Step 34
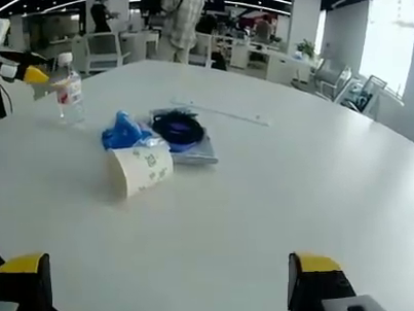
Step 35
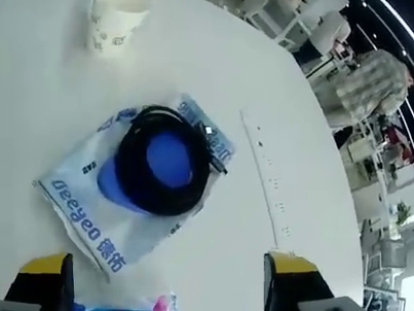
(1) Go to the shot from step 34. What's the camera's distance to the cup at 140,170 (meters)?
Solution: Around 0.282 m
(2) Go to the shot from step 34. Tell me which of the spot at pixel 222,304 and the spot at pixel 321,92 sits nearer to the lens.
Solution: The spot at pixel 222,304
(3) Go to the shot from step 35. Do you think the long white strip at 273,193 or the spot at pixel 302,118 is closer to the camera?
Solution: The long white strip at 273,193
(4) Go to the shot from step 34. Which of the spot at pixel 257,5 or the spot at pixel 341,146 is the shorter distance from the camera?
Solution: The spot at pixel 341,146
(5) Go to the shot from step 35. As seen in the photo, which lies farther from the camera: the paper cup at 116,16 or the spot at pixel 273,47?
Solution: The spot at pixel 273,47
